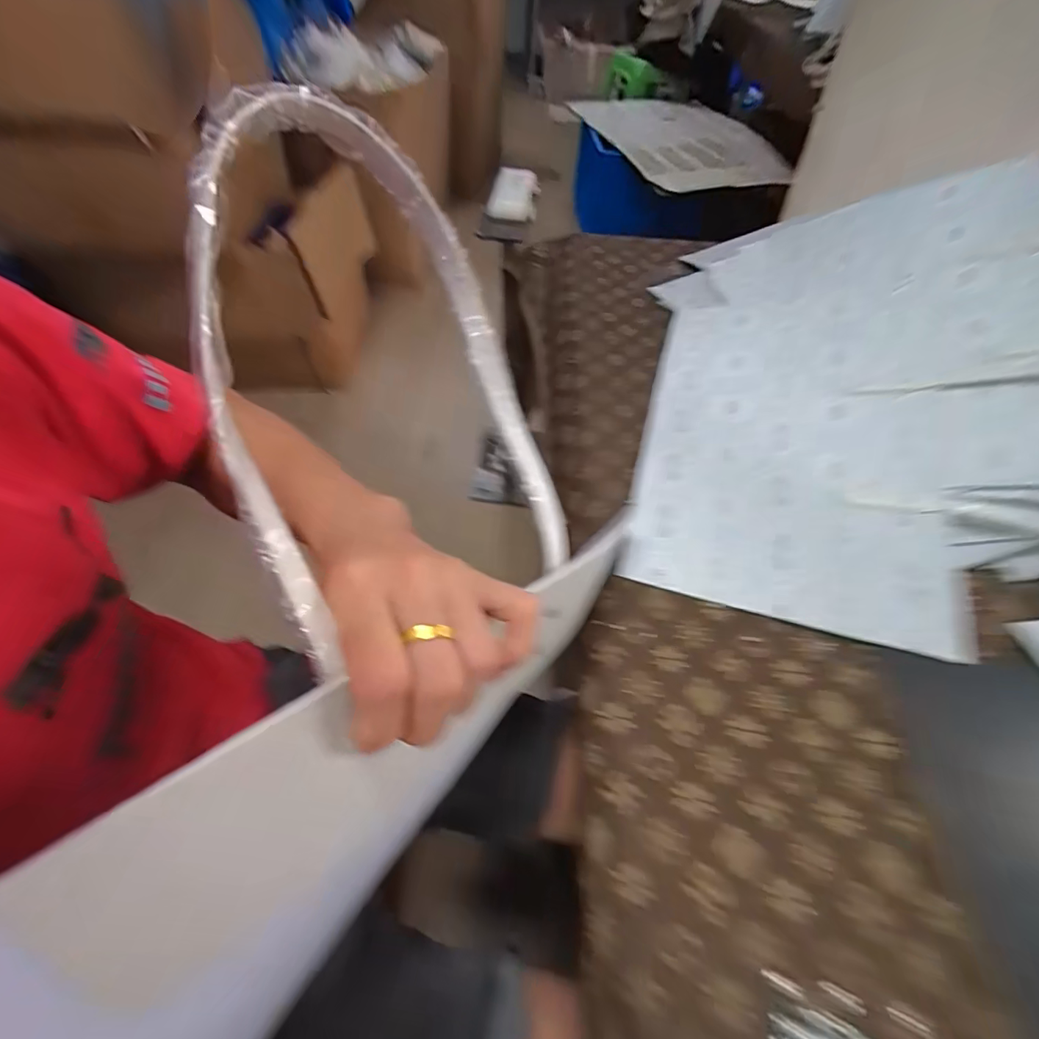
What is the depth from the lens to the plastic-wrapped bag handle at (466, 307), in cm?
22.9
